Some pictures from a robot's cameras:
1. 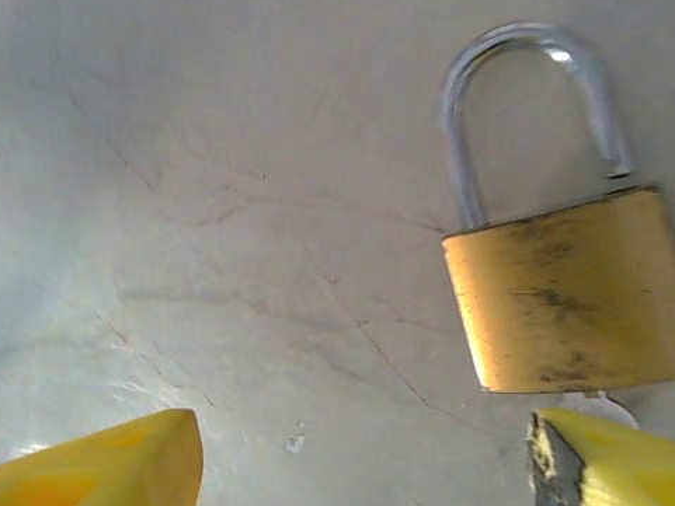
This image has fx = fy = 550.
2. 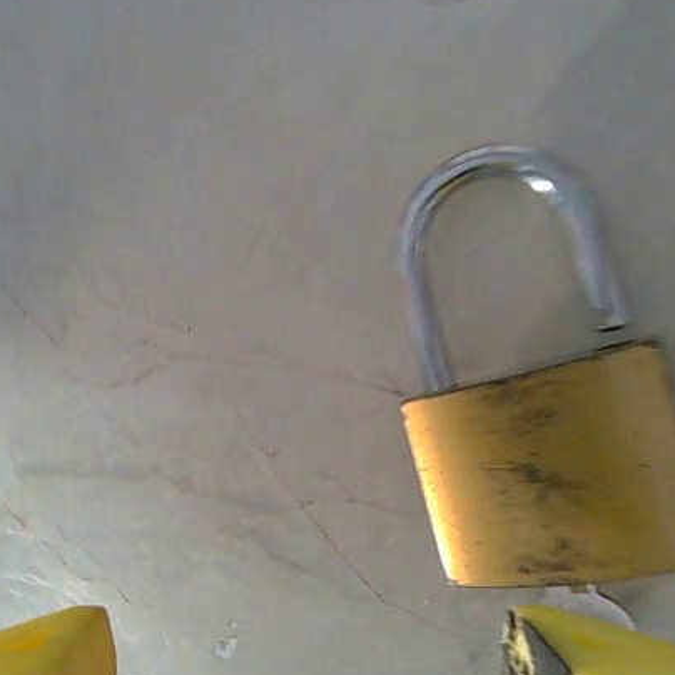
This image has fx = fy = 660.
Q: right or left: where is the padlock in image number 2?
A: right
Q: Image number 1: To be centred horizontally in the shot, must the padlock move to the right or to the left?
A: left
